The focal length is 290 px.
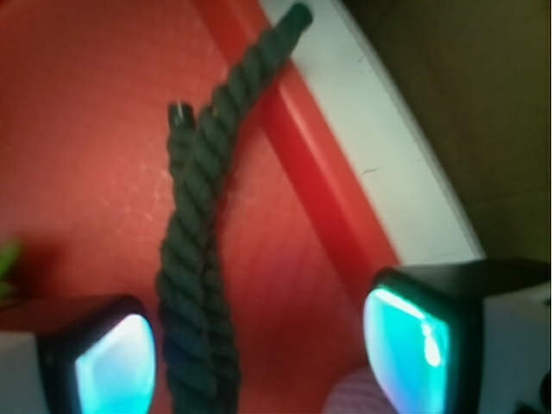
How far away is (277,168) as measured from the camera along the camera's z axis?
0.324ft

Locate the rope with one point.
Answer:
(193,260)

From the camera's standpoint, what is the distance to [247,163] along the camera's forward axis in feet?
0.322

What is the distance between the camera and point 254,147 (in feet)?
0.323

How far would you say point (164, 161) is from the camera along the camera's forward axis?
0.098 m

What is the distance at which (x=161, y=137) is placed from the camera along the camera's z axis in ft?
0.324
